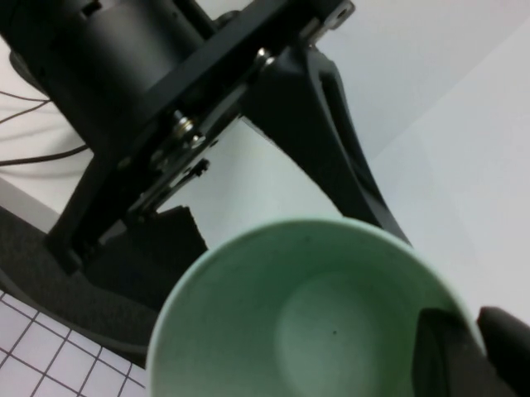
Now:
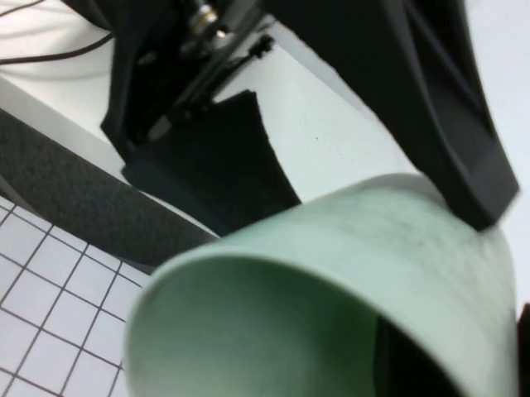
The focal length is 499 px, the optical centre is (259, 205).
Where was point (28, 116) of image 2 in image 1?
[22, 210]
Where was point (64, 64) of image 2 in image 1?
[58, 162]
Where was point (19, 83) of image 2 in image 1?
[17, 182]
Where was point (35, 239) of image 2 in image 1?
[21, 326]
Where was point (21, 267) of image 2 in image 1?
[7, 353]
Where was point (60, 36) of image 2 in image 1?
[54, 136]
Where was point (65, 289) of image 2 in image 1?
[46, 374]
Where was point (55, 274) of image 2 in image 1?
[38, 360]
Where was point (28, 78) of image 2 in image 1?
[26, 177]
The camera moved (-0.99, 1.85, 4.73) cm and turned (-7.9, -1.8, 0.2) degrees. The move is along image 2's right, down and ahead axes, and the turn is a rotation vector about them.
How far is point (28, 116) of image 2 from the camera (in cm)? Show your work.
In image 1: (22, 210)
Lens distortion: small
With the camera's turn undone = (22, 210) rotated by (7.9, 1.8, -0.2) degrees = (39, 142)
Parallax in y = 142 - 116 = 26 px
Pixels from centre = 142 - 205 = -63 px
Depth = (focal length * move down - pixels from centre * move ahead) / parallax = (499 * 1.85 - (-63) * 4.73) / 26 = (923.15 - (-297.99)) / 26 = 1221.14 / 26 = 47.0 cm
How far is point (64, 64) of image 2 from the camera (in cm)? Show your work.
In image 1: (58, 162)
Lens distortion: small
With the camera's turn undone = (58, 162) rotated by (7.9, 1.8, -0.2) degrees = (72, 93)
Parallax in y = 93 - 64 = 29 px
Pixels from centre = 93 - 205 = -112 px
Depth = (focal length * move down - pixels from centre * move ahead) / parallax = (499 * 1.85 - (-112) * 4.73) / 29 = (923.15 - (-529.76)) / 29 = 1452.91 / 29 = 50.1 cm
